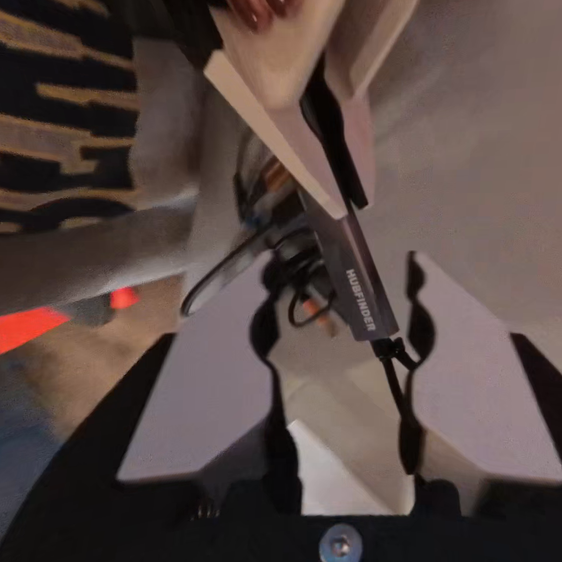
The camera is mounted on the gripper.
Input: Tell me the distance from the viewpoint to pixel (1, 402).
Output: 267 millimetres.
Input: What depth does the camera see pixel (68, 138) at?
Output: 244 millimetres.
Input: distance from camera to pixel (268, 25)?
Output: 115 millimetres.
